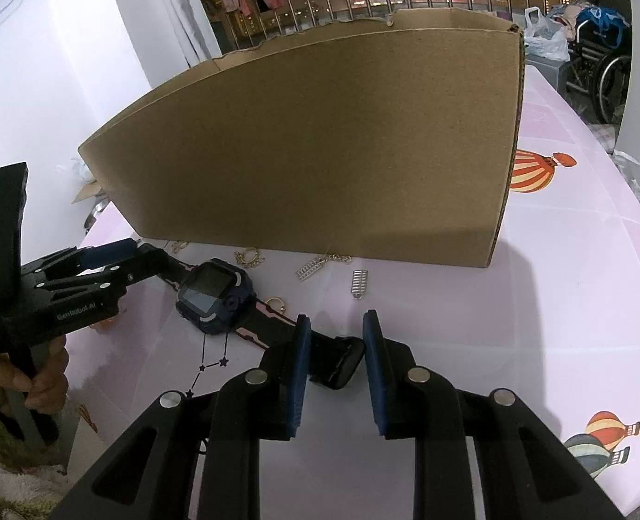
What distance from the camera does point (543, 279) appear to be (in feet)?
0.373

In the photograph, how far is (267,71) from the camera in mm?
82

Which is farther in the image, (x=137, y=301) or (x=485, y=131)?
(x=137, y=301)

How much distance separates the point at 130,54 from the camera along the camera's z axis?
791 mm

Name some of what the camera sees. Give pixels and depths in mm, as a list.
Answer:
- dark blue smartwatch (211,296): 151 mm
- pink tablecloth (570,318): 96 mm
- box (315,146): 106 mm

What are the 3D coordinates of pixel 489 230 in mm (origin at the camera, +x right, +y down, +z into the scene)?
(75, -13, 110)

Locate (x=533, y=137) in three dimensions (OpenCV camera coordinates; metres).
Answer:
(0.194, -0.111, 0.188)

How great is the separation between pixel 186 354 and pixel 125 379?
0.191ft

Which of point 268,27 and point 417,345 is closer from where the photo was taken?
point 417,345

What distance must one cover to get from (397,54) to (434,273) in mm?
106

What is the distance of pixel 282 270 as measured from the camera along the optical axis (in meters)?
0.170

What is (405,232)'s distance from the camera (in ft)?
0.424

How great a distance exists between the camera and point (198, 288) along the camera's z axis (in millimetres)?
158

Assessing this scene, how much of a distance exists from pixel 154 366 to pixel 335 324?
0.117 m

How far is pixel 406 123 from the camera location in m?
0.085

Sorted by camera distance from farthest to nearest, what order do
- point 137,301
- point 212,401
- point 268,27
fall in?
1. point 268,27
2. point 137,301
3. point 212,401

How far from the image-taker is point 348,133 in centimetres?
9.6

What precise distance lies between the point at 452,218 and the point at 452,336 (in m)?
0.053
